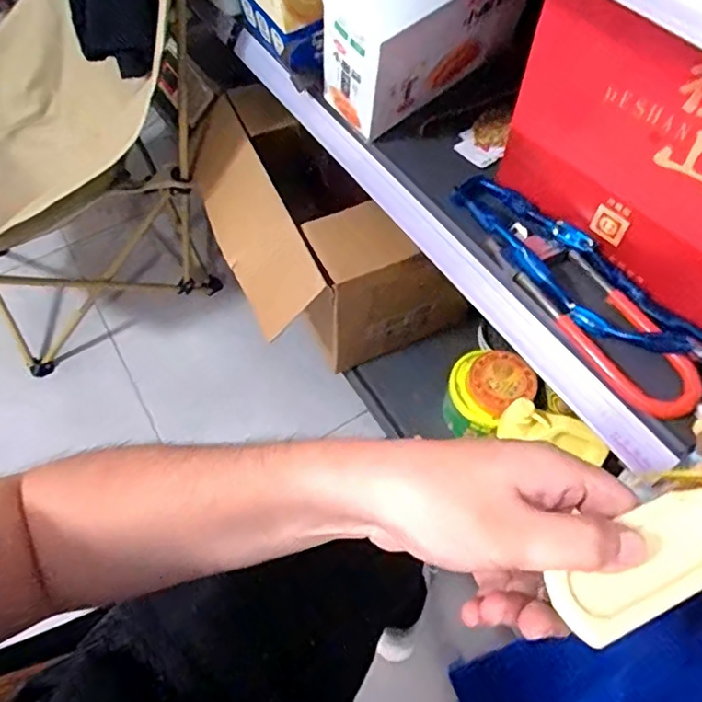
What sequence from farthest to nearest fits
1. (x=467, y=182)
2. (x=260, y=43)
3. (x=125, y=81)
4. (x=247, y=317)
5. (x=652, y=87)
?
(x=247, y=317) > (x=125, y=81) > (x=260, y=43) > (x=467, y=182) > (x=652, y=87)

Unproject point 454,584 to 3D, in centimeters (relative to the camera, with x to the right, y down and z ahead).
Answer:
(17.0, 37.2, 99.9)

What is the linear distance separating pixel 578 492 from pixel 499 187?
0.516m

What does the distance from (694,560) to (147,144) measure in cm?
172.3

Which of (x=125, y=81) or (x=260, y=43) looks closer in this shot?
(x=260, y=43)

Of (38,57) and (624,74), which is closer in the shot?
(624,74)

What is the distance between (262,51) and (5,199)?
27.02 inches

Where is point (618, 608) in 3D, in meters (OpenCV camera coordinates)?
(0.106, 0.099, 0.243)

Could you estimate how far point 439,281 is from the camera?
971mm

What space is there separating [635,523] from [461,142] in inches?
24.13

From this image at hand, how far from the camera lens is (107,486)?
315 mm

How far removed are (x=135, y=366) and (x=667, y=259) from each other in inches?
42.87

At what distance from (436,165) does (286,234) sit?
529mm

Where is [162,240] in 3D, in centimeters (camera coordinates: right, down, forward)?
(-44.3, -26.7, 136.0)

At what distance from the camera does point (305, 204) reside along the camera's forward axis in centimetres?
120.5

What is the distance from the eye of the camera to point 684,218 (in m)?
0.545

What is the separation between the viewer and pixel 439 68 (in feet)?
2.340

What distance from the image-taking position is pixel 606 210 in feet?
1.985

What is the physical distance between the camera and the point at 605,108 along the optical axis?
21.25 inches

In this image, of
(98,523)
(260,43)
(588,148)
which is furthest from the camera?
(260,43)

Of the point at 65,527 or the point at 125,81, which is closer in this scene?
the point at 65,527

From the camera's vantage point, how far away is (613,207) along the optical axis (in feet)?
1.965

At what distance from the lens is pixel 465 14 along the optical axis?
64.8 cm
